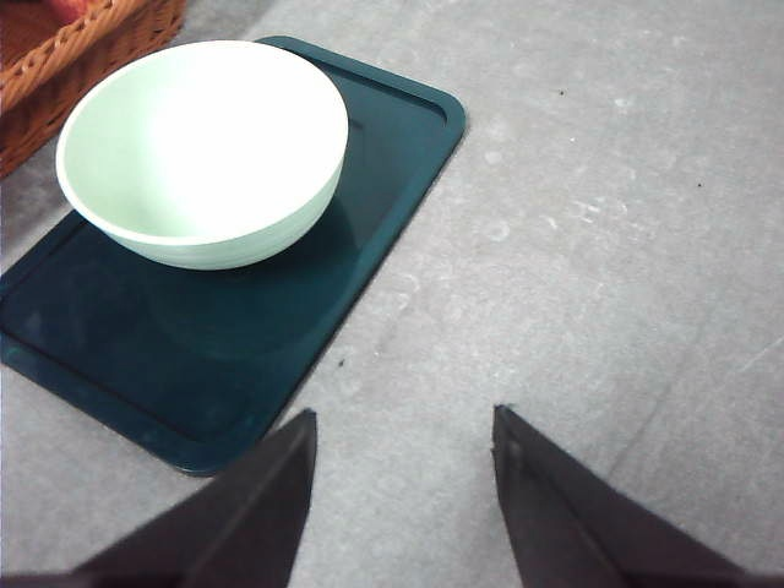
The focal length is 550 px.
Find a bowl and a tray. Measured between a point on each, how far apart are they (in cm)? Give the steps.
Bowl: pixel (200, 156), depth ~ 30.7 cm
Tray: pixel (186, 360), depth ~ 26.6 cm
Difference across the image ~ 10.8 cm
Depth difference = 30.7 - 26.6 = 4.1 cm
Straight-line distance = sqrt(difference across the image**2 + depth difference**2) = sqrt(10.8**2 + 4.1**2) = 11.6 cm
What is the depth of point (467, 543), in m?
0.231
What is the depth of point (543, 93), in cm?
37.3
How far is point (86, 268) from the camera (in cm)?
29.2
